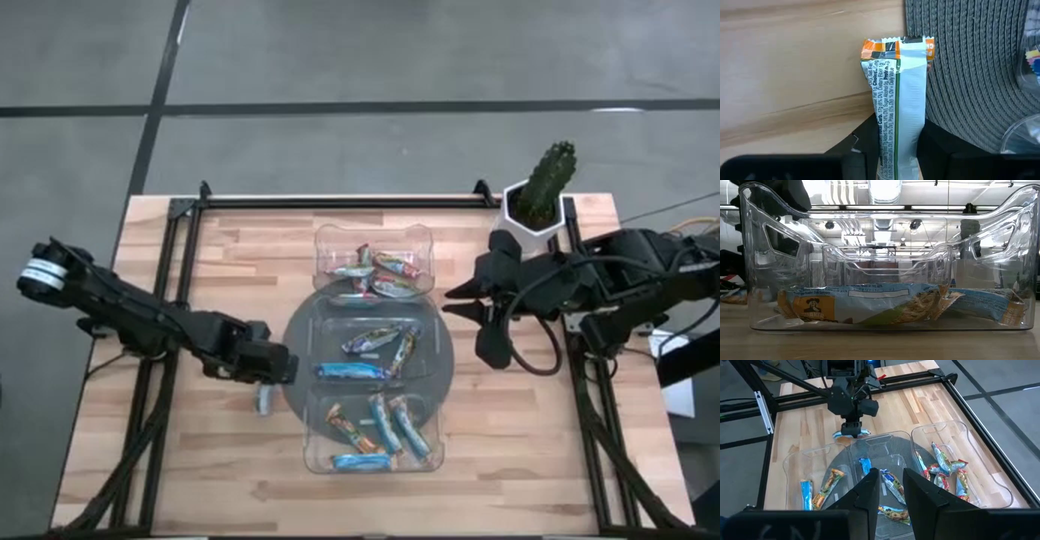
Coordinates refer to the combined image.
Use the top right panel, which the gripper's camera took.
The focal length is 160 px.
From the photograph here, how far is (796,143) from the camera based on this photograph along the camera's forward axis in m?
0.109

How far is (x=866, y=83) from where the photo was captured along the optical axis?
0.114m

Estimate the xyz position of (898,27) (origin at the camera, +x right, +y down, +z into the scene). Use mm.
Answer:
(12, -42, 107)

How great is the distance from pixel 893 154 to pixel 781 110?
0.072 m

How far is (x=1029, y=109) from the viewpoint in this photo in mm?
138

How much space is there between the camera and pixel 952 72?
0.391 ft

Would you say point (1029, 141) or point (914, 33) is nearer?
point (914, 33)

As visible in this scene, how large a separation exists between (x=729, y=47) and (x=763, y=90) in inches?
1.02

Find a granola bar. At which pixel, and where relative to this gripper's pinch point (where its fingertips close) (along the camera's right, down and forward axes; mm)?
[896,100], offset (-3, -15, -28)

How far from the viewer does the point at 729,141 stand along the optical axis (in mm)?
93

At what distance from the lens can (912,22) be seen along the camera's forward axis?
0.104 metres

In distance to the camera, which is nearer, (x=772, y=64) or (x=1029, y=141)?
(x=772, y=64)

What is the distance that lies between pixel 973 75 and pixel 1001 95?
3.3 centimetres

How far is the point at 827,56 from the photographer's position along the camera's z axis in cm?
9.8

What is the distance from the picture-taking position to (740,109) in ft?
0.295

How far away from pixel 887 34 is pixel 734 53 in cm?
8.5

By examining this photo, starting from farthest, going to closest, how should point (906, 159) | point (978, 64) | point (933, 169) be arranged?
point (978, 64)
point (906, 159)
point (933, 169)

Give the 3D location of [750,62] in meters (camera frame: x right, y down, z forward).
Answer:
(-0.069, -0.015, 0.085)
